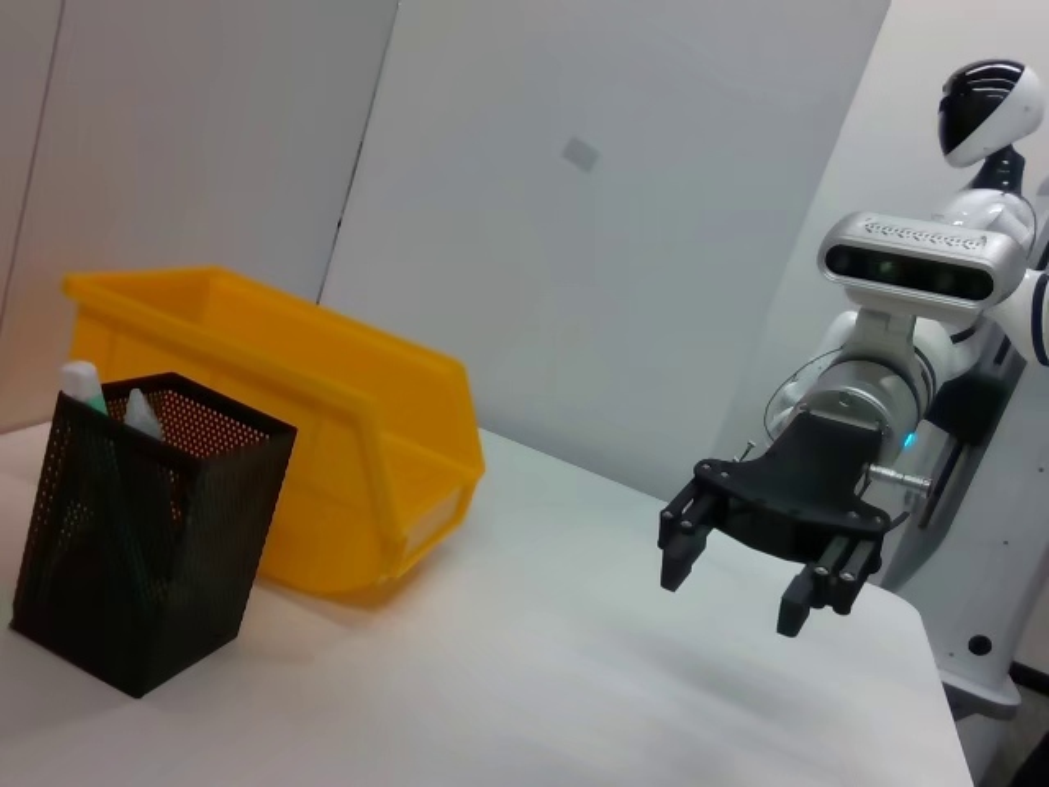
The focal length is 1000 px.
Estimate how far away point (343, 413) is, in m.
0.495
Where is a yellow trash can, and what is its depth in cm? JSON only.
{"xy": [387, 389], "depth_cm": 62.3}
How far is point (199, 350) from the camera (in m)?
0.509
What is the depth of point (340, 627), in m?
0.516
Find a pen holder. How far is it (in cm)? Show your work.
Position in the image: (148, 528)
Endpoints: (99, 677), (188, 380)
Size in the image = √((188 - 99)² + (677 - 380)²) = 310 px
True size ≈ 13.5 cm
Depth = focal length × true size / size in the image = 1000 × 13.5 / 310 = 43.5 cm
